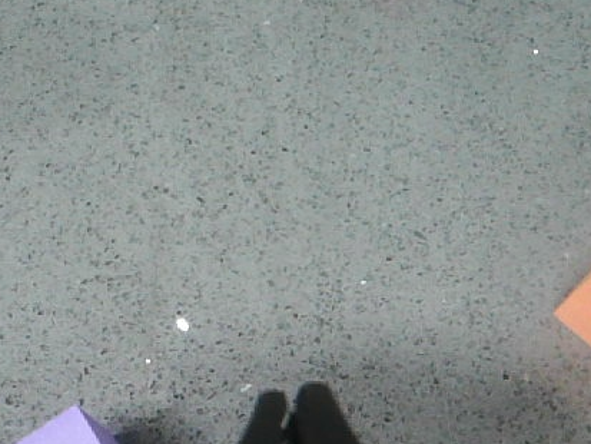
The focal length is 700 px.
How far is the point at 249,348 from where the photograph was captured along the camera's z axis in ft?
1.01

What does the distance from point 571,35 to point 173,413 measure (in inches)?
11.37

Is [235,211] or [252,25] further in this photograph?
[252,25]

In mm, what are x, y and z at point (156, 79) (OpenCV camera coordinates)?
(-72, -74, 369)

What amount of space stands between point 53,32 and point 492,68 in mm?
234

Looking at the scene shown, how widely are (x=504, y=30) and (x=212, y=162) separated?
0.18m

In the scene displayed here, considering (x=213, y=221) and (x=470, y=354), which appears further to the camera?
(x=213, y=221)

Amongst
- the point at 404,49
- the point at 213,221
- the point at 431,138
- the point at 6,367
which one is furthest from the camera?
the point at 404,49

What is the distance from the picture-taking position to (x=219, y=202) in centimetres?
33.8

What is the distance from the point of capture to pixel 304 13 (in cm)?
39.2

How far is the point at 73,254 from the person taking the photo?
32.4 centimetres

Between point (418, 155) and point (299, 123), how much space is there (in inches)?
2.44

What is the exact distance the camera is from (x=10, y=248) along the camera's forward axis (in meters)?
0.32

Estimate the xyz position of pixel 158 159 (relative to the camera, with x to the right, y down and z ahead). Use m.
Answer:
(-0.067, -0.030, 0.348)

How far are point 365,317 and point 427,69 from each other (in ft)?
0.47

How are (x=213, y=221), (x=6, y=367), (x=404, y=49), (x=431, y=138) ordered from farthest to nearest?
(x=404, y=49)
(x=431, y=138)
(x=213, y=221)
(x=6, y=367)

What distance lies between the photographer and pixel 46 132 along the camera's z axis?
1.156ft

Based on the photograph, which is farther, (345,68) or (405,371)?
(345,68)

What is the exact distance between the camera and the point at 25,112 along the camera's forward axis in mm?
357

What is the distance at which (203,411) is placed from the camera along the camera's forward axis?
0.964 feet

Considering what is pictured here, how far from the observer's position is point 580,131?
1.194 feet

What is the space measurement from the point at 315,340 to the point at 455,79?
0.531 ft

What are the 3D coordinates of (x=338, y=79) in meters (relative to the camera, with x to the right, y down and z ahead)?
(0.022, -0.074, 0.373)
